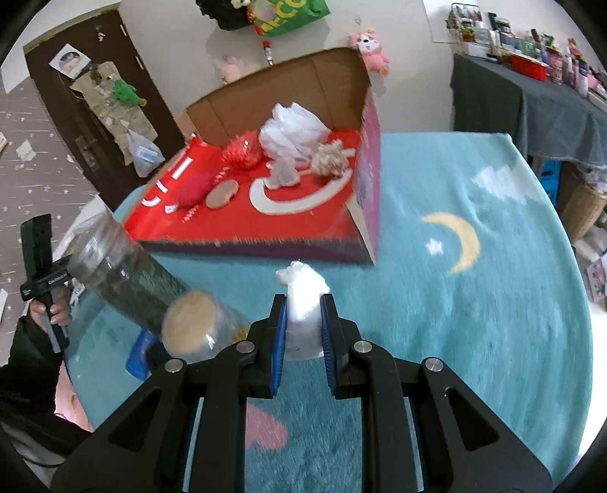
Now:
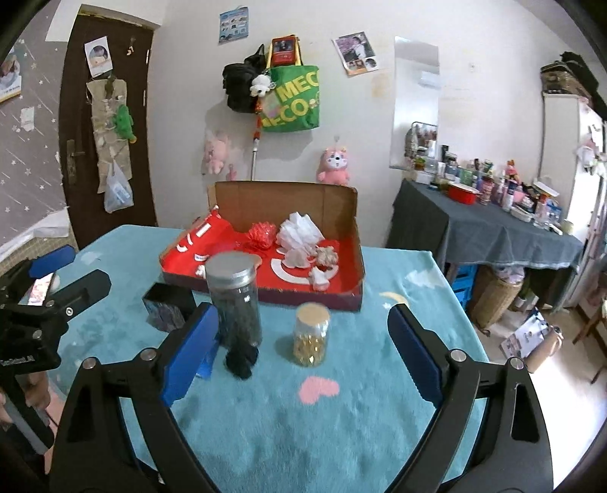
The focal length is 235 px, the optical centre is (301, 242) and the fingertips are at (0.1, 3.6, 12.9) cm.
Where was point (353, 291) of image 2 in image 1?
[335, 232]
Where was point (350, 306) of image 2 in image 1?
[349, 257]
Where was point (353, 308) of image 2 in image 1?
[356, 258]
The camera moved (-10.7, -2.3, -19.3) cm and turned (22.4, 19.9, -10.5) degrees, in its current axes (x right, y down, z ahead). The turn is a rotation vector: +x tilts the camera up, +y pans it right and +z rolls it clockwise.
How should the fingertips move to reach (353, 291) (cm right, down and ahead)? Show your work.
Match in image 1: (335, 232)
Lens distortion: small
Without the rotation = (335, 232) rotated by (-22.4, -19.9, 10.5) degrees = (244, 327)
Shift in x = 244 − 353 = -109 px
Pixels from centre = 244 − 301 = -57 px
Depth = (focal length × move right − pixels from centre × move ahead) / shift = (235 × (-10.7) − (-57) × (-19.3)) / (-109) = (-2514.5 − 1100.1) / (-109) = -3614.6 / (-109) = 33.2 cm
Right of the camera ≈ 7.6 cm
Down from the camera ≈ 7.3 cm
From the fingertips = (right, down, depth) − fingertips = (7.6, 7.3, 33.2) − (0.1, 3.6, 12.9) = (7.5, 3.7, 20.3) cm
Would the fingertips close on that exact spot? no
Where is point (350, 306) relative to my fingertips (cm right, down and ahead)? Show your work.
Match in image 1: (349, 257)
Lens distortion: small
Without the rotation = (349, 257) rotated by (-22.4, -19.9, 10.5) degrees = (253, 359)
Shift in x = 253 − 350 = -97 px
Pixels from centre = 253 − 301 = -48 px
Depth = (focal length × move right − pixels from centre × move ahead) / shift = (235 × (-10.7) − (-48) × (-19.3)) / (-97) = (-2514.5 − 926.4) / (-97) = -3440.9 / (-97) = 35.5 cm
Right of the camera ≈ 7.7 cm
Down from the camera ≈ 10.3 cm
From the fingertips = (right, down, depth) − fingertips = (7.7, 10.3, 35.5) − (0.1, 3.6, 12.9) = (7.6, 6.7, 22.6) cm
Would the fingertips close on that exact spot? no
